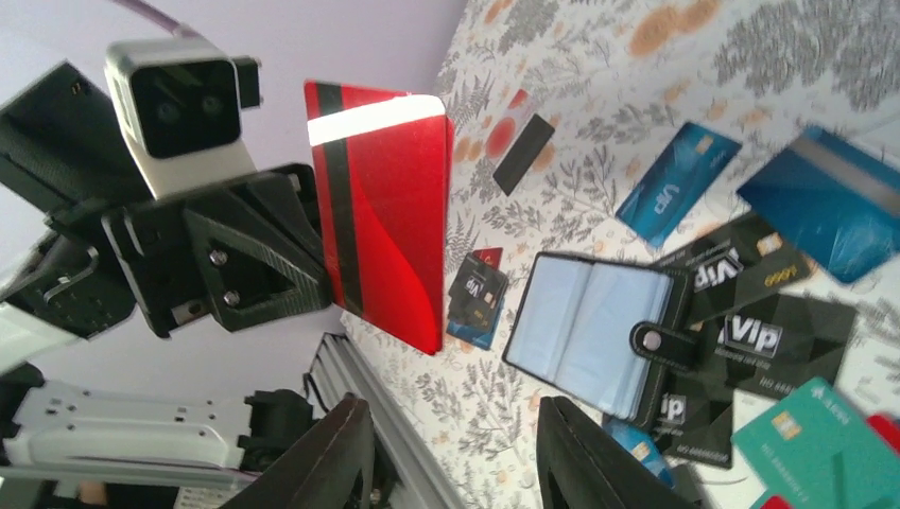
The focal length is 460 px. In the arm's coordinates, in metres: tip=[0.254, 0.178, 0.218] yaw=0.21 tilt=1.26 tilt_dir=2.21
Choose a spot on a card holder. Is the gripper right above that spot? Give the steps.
Card holder: at (589, 299)
Spot straight below the gripper: (849, 499)
Offset right in the image ≈ -0.103 m
Offset up in the image ≈ 0.141 m
Image right, in the arm's axes = (cos(yaw), sin(yaw)) = (cos(0.21), sin(0.21)) = (0.978, 0.208)
Image up, in the arm's axes = (-sin(yaw), cos(yaw)) = (-0.208, 0.978)
Move = offset right · image right + offset up · image up = -0.103 · (0.978, 0.208) + 0.141 · (-0.208, 0.978) = (-0.130, 0.116) m
Target = tip + move = (0.254, 0.178) + (-0.130, 0.116) = (0.124, 0.294) m
Distance to move = √((-0.130)² + 0.116²) = 0.174 m
Lined up (within 0.02 m)? 0.174 ≥ 0.02, so no
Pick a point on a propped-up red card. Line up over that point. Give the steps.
Propped-up red card: at (379, 129)
Spot straight below the gripper: (849, 499)
Offset right in the image ≈ -0.004 m
Offset up in the image ≈ 0.078 m
Image right, in the arm's axes = (cos(yaw), sin(yaw)) = (cos(0.21), sin(0.21)) = (0.978, 0.208)
Image up, in the arm's axes = (-sin(yaw), cos(yaw)) = (-0.208, 0.978)
Move = offset right · image right + offset up · image up = -0.004 · (0.978, 0.208) + 0.078 · (-0.208, 0.978) = (-0.020, 0.075) m
Target = tip + move = (0.254, 0.178) + (-0.020, 0.075) = (0.234, 0.253) m
Distance to move = √((-0.020)² + 0.075²) = 0.078 m
Lined up before moving (within 0.02 m)? 0.078 ≥ 0.02, so no
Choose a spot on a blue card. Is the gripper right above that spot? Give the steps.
Blue card: at (698, 153)
Spot straight below the gripper: (849, 499)
Offset right in the image ≈ 0.001 m
Offset up in the image ≈ 0.214 m
Image right, in the arm's axes = (cos(yaw), sin(yaw)) = (cos(0.21), sin(0.21)) = (0.978, 0.208)
Image up, in the arm's axes = (-sin(yaw), cos(yaw)) = (-0.208, 0.978)
Move = offset right · image right + offset up · image up = 0.001 · (0.978, 0.208) + 0.214 · (-0.208, 0.978) = (-0.044, 0.209) m
Target = tip + move = (0.254, 0.178) + (-0.044, 0.209) = (0.210, 0.387) m
Distance to move = √((-0.044)² + 0.209²) = 0.214 m
Lined up (within 0.02 m)? 0.214 ≥ 0.02, so no
